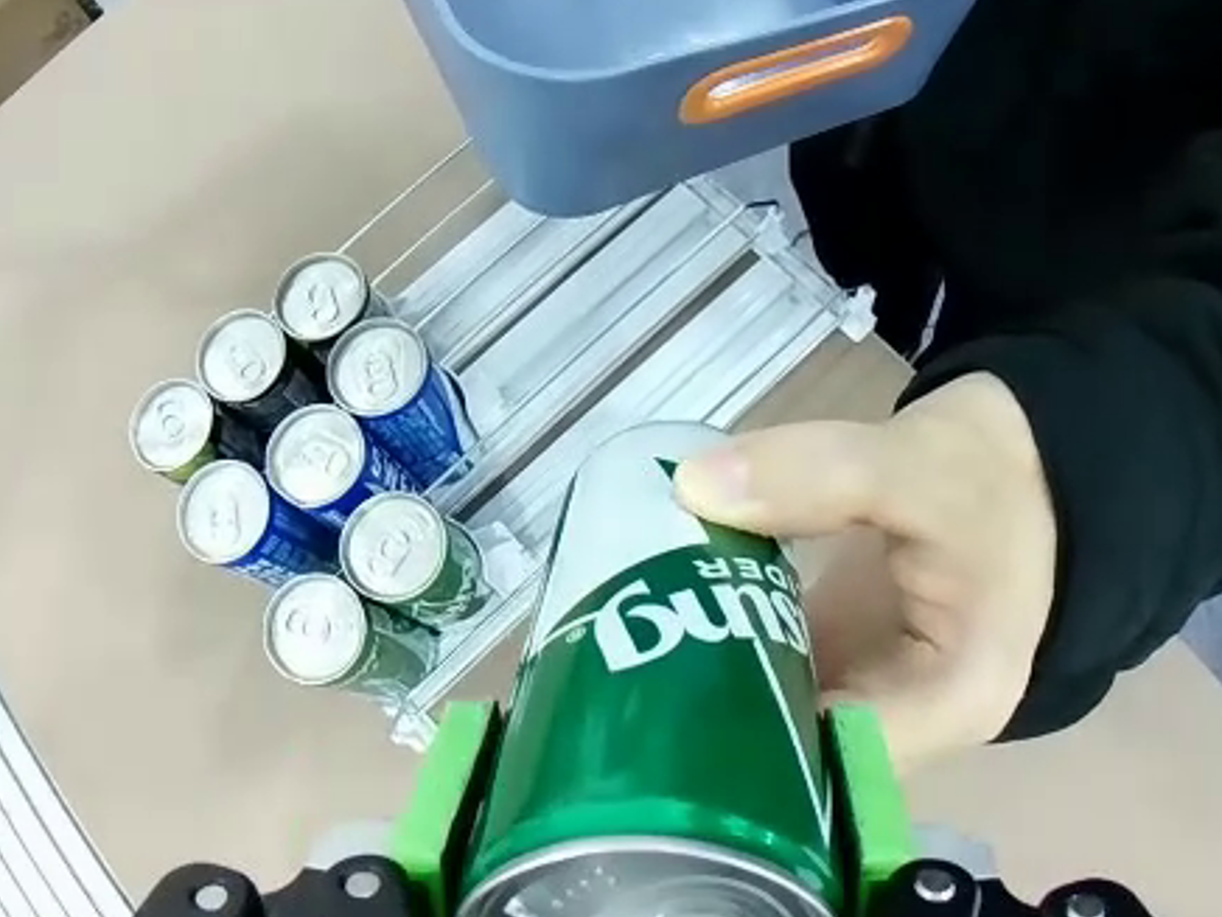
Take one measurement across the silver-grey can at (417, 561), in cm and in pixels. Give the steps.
Real size ~ 4.8 cm
Edge pixels: (395, 606), (442, 513)
Apparent size = sqrt((442 - 395)**2 + (606 - 513)**2) = 104 px
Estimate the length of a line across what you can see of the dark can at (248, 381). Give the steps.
Real size ~ 4.8 cm
Edge pixels: (226, 405), (288, 339)
Apparent size = sqrt((288 - 226)**2 + (405 - 339)**2) = 91 px
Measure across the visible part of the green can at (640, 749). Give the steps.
Real size ~ 4.3 cm
Edge pixels: (510, 714), (832, 802)
Apparent size = sqrt((832 - 510)**2 + (802 - 714)**2) = 334 px
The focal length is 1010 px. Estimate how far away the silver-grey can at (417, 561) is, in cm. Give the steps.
Depth = focal length * real size / apparent size = 1010 * 4.8 / 104 = 46.6 cm
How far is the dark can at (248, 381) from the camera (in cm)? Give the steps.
Depth = focal length * real size / apparent size = 1010 * 4.8 / 91 = 53.3 cm
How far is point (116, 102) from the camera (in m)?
0.718
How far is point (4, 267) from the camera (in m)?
0.687
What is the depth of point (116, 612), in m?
0.608
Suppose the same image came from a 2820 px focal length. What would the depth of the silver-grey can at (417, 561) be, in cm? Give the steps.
Depth = focal length * real size / apparent size = 2820 * 4.8 / 104 = 130.2 cm
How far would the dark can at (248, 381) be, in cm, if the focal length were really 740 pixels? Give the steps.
Depth = focal length * real size / apparent size = 740 * 4.8 / 91 = 39.0 cm
